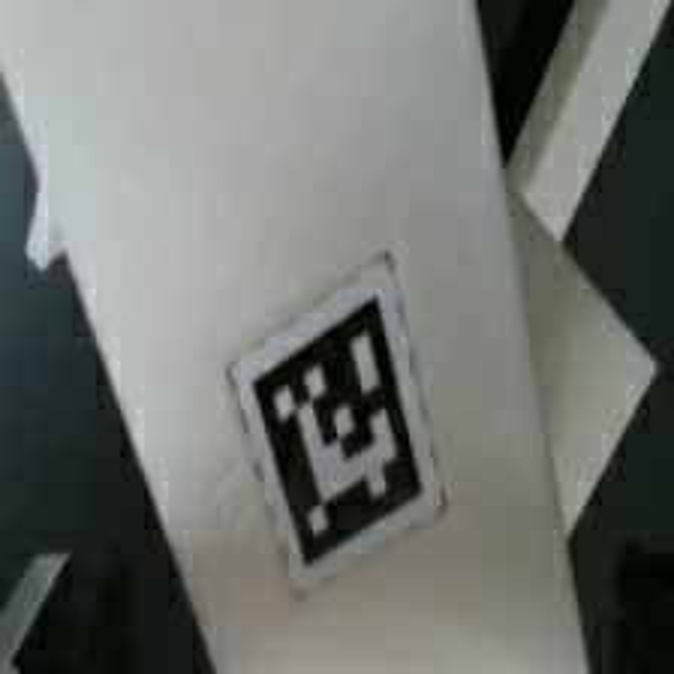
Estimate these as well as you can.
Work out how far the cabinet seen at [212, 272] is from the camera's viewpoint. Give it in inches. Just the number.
2.6

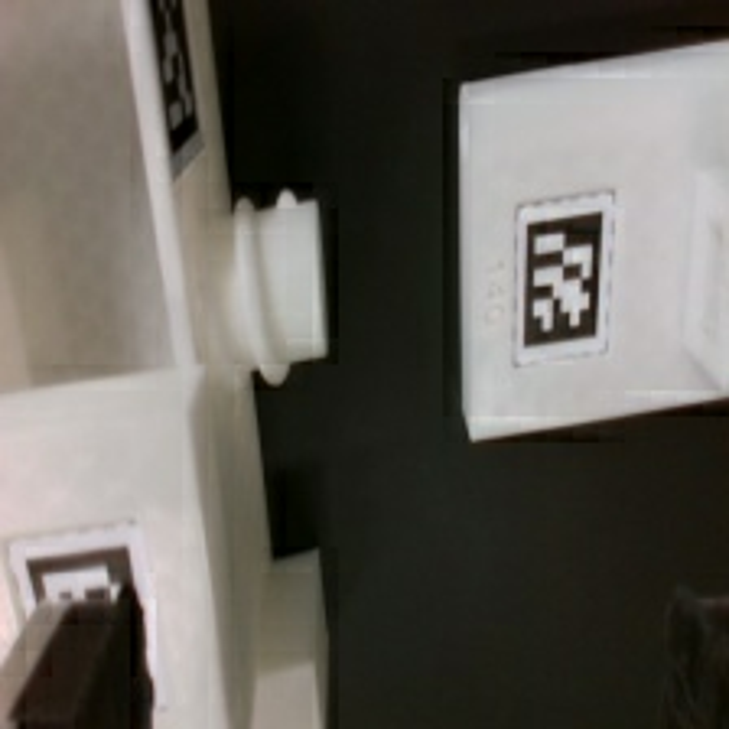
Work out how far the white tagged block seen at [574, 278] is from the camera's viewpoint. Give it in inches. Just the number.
5.5

